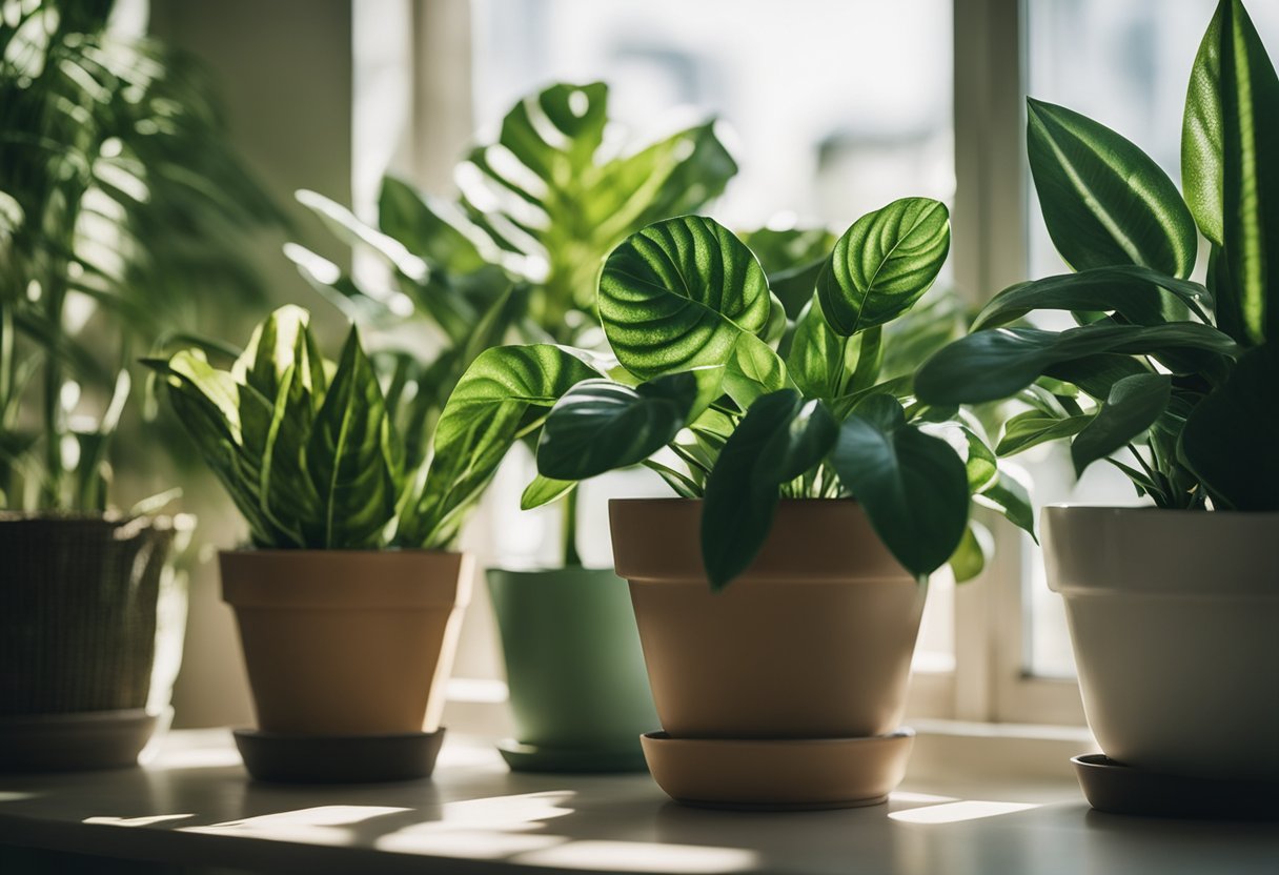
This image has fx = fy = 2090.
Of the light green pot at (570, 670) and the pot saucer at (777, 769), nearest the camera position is the pot saucer.
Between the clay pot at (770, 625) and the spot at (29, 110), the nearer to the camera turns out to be the clay pot at (770, 625).
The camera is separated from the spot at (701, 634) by 111 centimetres.
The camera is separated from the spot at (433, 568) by 127 centimetres.
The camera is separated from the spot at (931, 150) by 148 centimetres.
